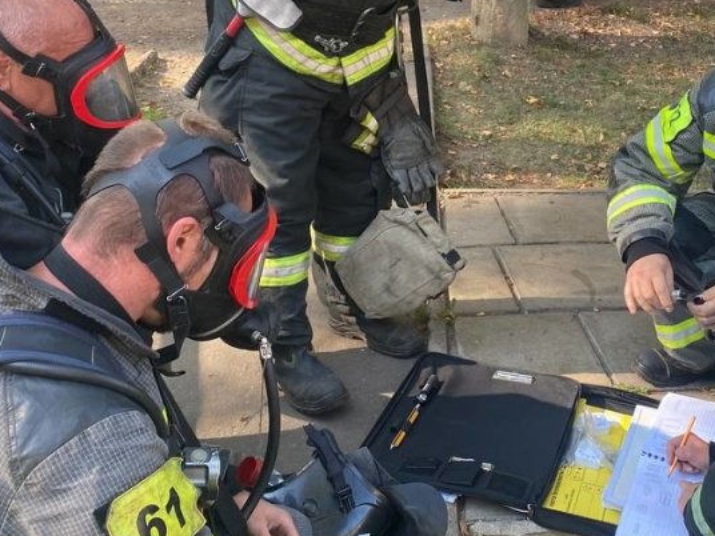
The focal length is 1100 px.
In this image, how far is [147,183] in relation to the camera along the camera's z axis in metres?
1.77

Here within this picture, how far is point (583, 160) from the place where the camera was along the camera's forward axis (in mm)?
5915

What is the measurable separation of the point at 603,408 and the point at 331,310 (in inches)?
46.6

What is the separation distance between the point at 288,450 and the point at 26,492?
1990 millimetres

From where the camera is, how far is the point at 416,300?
3844 mm

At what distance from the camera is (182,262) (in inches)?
71.1

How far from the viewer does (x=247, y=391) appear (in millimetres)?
3891

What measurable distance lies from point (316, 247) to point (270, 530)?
1.86 metres

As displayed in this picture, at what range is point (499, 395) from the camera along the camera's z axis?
3572 mm

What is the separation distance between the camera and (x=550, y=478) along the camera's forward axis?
3223 mm

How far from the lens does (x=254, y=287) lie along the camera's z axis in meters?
1.93

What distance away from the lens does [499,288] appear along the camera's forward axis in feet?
14.5

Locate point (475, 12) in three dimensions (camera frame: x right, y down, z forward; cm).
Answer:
(85, -183, 772)

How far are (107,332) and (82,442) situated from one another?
25cm

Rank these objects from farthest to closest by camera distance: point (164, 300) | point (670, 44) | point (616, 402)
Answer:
point (670, 44), point (616, 402), point (164, 300)

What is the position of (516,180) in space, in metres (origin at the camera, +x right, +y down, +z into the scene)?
(0.84, -0.46, 5.69)

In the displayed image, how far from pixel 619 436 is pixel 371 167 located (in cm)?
127

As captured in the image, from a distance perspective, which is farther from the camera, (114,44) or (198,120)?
(114,44)

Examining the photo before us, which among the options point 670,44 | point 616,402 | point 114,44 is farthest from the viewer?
point 670,44

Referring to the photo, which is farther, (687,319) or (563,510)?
(687,319)

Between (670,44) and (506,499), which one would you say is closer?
(506,499)

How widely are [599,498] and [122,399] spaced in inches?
72.5

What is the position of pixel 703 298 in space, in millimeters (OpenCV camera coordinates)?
(1095, 97, 3406)
